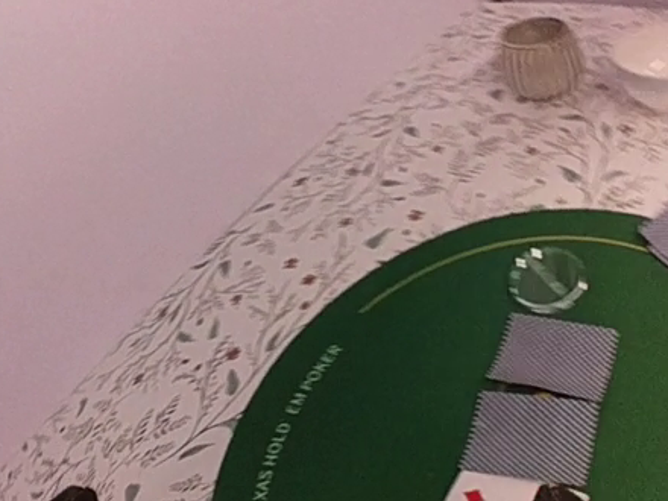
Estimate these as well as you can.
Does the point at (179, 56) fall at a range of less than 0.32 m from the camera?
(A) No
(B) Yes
A
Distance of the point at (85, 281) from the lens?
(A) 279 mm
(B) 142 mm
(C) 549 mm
C
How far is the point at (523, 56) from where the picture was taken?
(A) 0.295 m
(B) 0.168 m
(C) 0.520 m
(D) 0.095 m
C
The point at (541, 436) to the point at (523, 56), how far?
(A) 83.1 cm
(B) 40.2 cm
B
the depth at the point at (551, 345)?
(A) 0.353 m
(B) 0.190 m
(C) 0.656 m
A
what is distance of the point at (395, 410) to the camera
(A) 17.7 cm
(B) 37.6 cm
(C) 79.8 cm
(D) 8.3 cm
B
